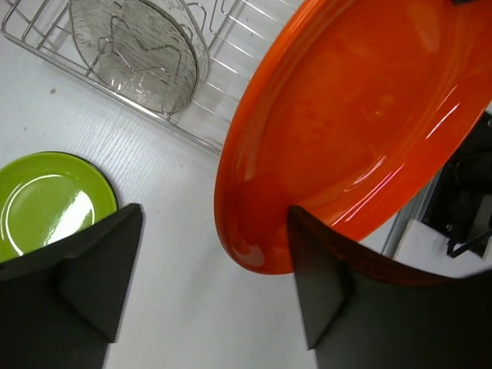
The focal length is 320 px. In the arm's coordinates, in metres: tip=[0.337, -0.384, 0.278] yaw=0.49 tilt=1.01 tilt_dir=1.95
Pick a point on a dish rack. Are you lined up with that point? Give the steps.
Dish rack: at (240, 13)
Spot straight below the gripper: (212, 212)
Error right in the picture: about 0.068 m
Error up in the picture: about 0.273 m
Picture right, in the arm's axes = (cos(yaw), sin(yaw)) = (cos(0.49), sin(0.49)) = (0.882, 0.471)
Picture up, in the arm's axes = (-sin(yaw), cos(yaw)) = (-0.471, 0.882)
Move = error right * picture right + error up * picture up = 0.068 * (0.882, 0.471) + 0.273 * (-0.471, 0.882) = (-0.069, 0.273) m
Goal = tip + move = (0.337, -0.384) + (-0.069, 0.273) = (0.268, -0.111) m
Distance to move = sqrt((-0.069)^2 + 0.273^2) = 0.282 m
Lined up (within 0.02 m)? 0.282 >= 0.02, so no
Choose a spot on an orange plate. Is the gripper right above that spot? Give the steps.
Orange plate: at (373, 83)
Spot straight below the gripper: (212, 212)
Error right in the picture: about 0.076 m
Error up in the picture: about 0.062 m
Picture right, in the arm's axes = (cos(yaw), sin(yaw)) = (cos(0.49), sin(0.49)) = (0.882, 0.471)
Picture up, in the arm's axes = (-sin(yaw), cos(yaw)) = (-0.471, 0.882)
Move = error right * picture right + error up * picture up = 0.076 * (0.882, 0.471) + 0.062 * (-0.471, 0.882) = (0.038, 0.090) m
Goal = tip + move = (0.337, -0.384) + (0.038, 0.090) = (0.375, -0.294) m
Distance to move = sqrt(0.038^2 + 0.090^2) = 0.098 m
Lined up (within 0.02 m)? 0.098 >= 0.02, so no
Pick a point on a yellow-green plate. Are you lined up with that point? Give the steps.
Yellow-green plate: at (46, 197)
Spot straight below the gripper: (212, 212)
Error right in the picture: about -0.165 m
Error up in the picture: about 0.019 m
Picture right, in the arm's axes = (cos(yaw), sin(yaw)) = (cos(0.49), sin(0.49)) = (0.882, 0.471)
Picture up, in the arm's axes = (-sin(yaw), cos(yaw)) = (-0.471, 0.882)
Move = error right * picture right + error up * picture up = -0.165 * (0.882, 0.471) + 0.019 * (-0.471, 0.882) = (-0.154, -0.061) m
Goal = tip + move = (0.337, -0.384) + (-0.154, -0.061) = (0.183, -0.445) m
Distance to move = sqrt((-0.154)^2 + (-0.061)^2) = 0.166 m
Lined up (within 0.02 m)? 0.166 >= 0.02, so no
